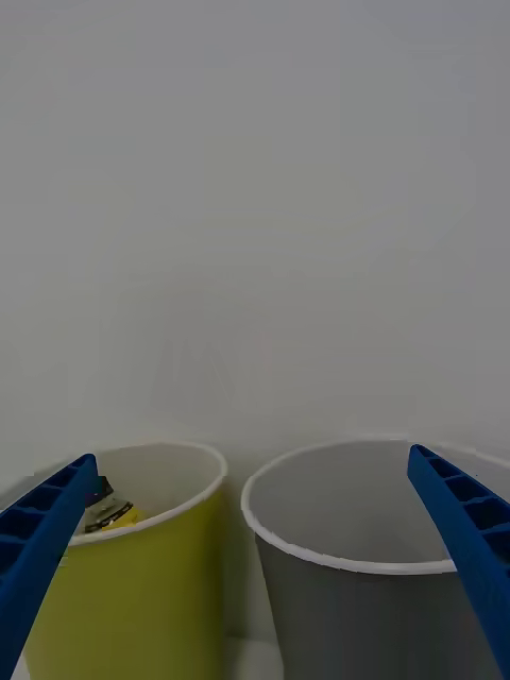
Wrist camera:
**Question:** distance camera the point at (323, 346)
(1) 96.9 cm
(2) 62.0 cm
(3) 151.3 cm
(4) 39.7 cm
**Answer:** 4

**Question:** Where along the depth axis is the point at (417, 147), counting from the camera?
(1) 35.5 cm
(2) 57.5 cm
**Answer:** 1

**Question:** Give an estimate of the distance between the point at (396, 448) and the point at (364, 215).
(1) 2.4 cm
(2) 21.6 cm
(3) 5.0 cm
(4) 10.4 cm
**Answer:** 2

**Question:** The point at (364, 215) is how far from the camera?
(1) 37.5 cm
(2) 74.0 cm
(3) 19.0 cm
**Answer:** 1

**Question:** Looking at this photo, what's the depth of the point at (396, 448)?
(1) 38.4 cm
(2) 55.4 cm
**Answer:** 1

